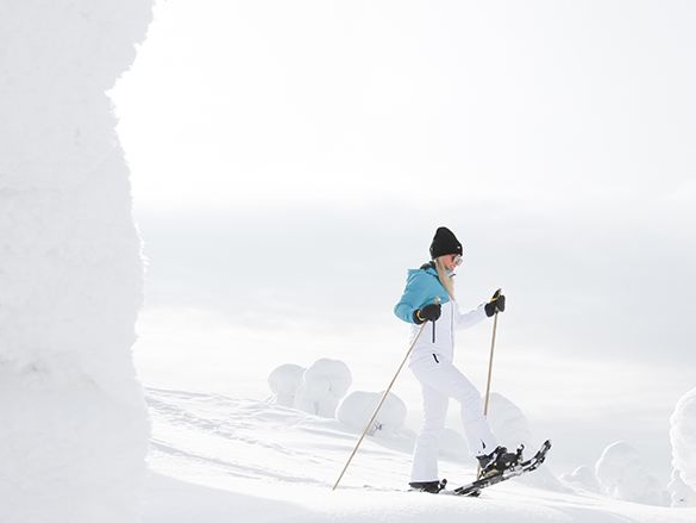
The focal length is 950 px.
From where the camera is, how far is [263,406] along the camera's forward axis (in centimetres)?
1614

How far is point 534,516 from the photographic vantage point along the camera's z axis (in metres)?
4.62

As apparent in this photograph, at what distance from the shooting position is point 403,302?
310 inches

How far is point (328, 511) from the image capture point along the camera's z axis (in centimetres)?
472

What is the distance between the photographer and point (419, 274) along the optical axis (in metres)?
7.88

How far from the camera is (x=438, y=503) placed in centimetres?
478

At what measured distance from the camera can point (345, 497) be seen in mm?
5461

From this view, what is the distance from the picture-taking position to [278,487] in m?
6.89
